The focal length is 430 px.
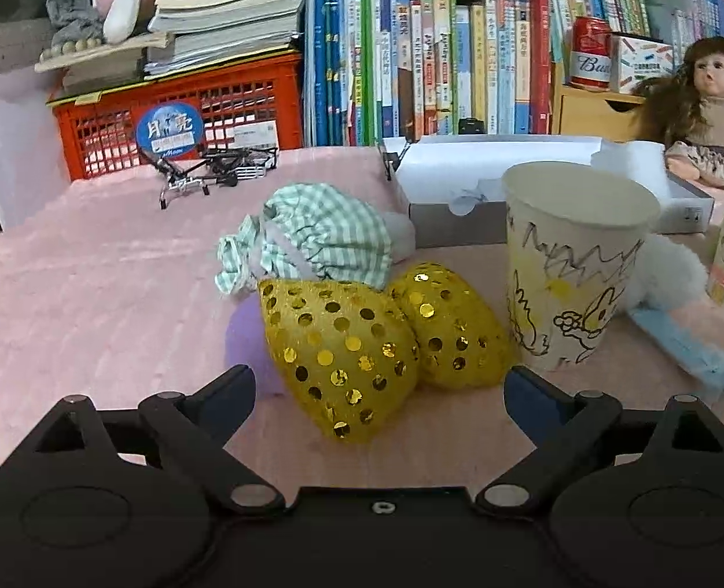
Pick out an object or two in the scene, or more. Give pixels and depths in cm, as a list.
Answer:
- green checked cloth [311,237]: 22.5 cm
- pink bench [96,272]: 31.2 cm

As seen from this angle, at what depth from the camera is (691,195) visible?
325 millimetres

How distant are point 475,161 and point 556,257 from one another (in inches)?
13.70

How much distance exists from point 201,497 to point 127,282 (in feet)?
0.94

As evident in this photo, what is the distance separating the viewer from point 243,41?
45.3cm

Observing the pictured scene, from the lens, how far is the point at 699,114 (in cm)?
41.5

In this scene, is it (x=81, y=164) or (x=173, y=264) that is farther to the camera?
(x=81, y=164)

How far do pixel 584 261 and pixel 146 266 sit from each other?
30.6 centimetres

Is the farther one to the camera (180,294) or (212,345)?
(180,294)

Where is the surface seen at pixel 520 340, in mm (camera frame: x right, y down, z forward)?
(80, 24, 207)

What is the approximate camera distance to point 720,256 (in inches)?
8.69

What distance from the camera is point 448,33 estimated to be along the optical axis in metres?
0.52

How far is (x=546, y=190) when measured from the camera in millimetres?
193

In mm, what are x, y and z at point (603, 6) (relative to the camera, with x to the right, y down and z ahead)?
(392, -466, 506)

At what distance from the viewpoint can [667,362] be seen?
19.3 cm

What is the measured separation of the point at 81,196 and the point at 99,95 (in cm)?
13.9

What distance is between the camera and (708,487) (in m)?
0.05

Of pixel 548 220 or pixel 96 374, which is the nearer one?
pixel 548 220
